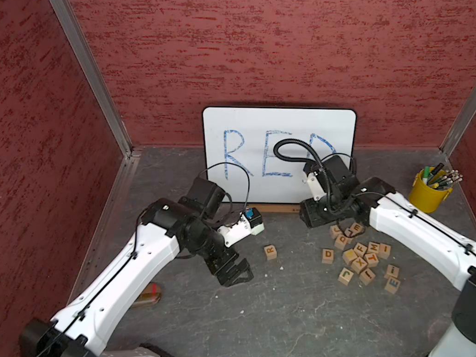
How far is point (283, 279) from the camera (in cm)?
91.7
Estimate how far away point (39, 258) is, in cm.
80.5
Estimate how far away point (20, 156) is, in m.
0.746
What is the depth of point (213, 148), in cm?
93.8
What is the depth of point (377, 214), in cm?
57.0
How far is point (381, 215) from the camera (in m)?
0.564
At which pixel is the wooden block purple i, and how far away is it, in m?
(367, 275), 0.901 m
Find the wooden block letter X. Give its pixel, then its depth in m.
(358, 265), 0.915 m
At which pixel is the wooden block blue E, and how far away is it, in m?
(392, 284), 0.886 m
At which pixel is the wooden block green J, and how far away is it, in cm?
(346, 274), 90.1 cm
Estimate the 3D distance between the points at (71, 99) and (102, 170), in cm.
25.9
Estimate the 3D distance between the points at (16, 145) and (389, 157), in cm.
109.6
